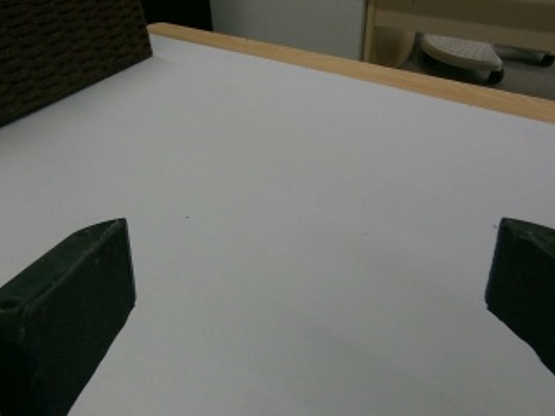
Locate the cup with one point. No cup visible
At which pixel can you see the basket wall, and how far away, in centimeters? (13, 59), 39.3 centimetres
